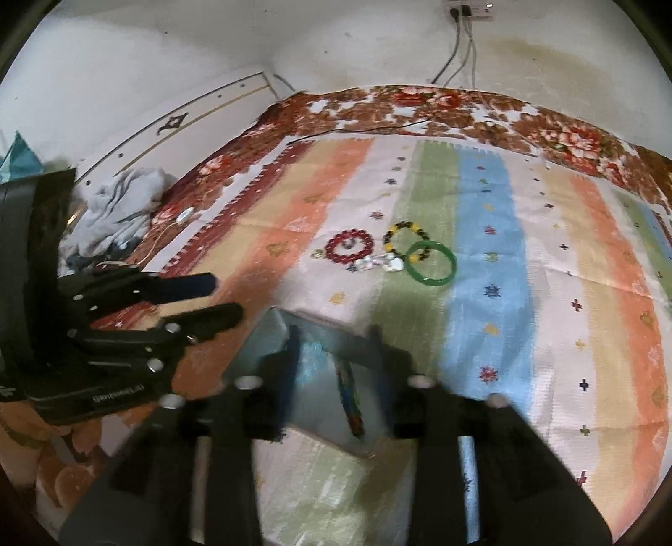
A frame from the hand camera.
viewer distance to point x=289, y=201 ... 50.1 centimeters
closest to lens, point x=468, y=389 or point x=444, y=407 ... Point x=444, y=407
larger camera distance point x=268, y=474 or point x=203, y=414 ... Point x=268, y=474
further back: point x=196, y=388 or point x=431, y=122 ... Point x=431, y=122
